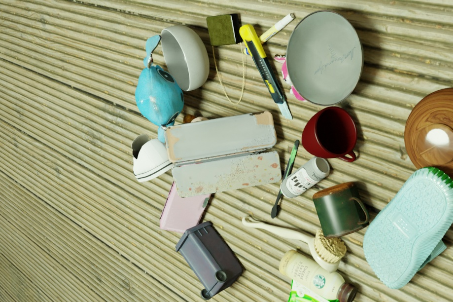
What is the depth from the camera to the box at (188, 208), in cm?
110.8
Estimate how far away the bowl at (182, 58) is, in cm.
95.4
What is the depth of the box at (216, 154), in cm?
89.9
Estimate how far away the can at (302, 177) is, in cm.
86.9
